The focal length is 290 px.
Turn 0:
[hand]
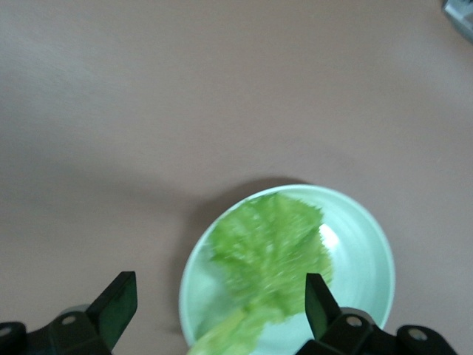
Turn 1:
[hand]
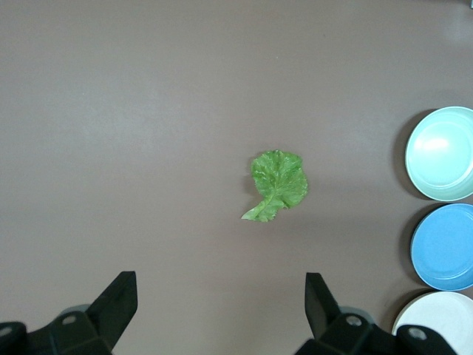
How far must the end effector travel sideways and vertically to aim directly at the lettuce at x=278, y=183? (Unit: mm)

Right: 91 millimeters, then up: 18 millimeters.

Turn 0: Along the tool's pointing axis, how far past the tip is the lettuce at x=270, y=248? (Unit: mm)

Approximately 86 millimeters.

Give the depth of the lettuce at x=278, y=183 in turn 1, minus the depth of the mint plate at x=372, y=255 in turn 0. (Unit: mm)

326 millimeters.

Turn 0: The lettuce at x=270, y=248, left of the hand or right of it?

Right.

